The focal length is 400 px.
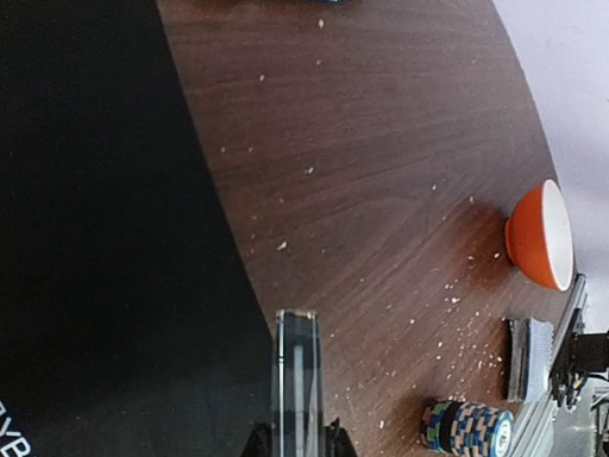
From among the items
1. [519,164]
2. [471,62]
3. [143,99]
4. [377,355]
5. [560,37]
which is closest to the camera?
[143,99]

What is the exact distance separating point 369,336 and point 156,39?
19.6cm

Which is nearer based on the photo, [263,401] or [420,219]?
[263,401]

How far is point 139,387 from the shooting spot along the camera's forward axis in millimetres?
136

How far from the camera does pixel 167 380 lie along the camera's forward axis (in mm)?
144

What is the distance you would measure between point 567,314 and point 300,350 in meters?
0.62

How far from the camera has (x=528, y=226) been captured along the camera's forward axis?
1.139ft

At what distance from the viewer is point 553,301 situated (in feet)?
1.61

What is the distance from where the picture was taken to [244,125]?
19.7 centimetres

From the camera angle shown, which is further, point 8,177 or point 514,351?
point 514,351

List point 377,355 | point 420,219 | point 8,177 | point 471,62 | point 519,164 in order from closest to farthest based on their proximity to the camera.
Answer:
1. point 8,177
2. point 377,355
3. point 420,219
4. point 471,62
5. point 519,164

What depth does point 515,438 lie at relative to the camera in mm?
363

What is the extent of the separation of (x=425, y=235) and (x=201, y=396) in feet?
0.65

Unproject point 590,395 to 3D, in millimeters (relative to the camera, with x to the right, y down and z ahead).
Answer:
(609, 348, 649)

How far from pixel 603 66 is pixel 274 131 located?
0.66 metres

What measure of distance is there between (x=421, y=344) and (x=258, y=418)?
0.14 metres

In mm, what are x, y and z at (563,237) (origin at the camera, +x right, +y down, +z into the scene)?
(300, 9, 398)

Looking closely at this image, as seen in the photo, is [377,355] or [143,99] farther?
[377,355]

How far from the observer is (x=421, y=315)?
26.9 cm

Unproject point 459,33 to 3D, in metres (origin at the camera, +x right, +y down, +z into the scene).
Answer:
(0.185, -0.232, 0.415)

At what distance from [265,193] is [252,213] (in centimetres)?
1.4

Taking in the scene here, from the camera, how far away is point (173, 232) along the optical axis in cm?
15.4

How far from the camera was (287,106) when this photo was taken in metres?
0.22
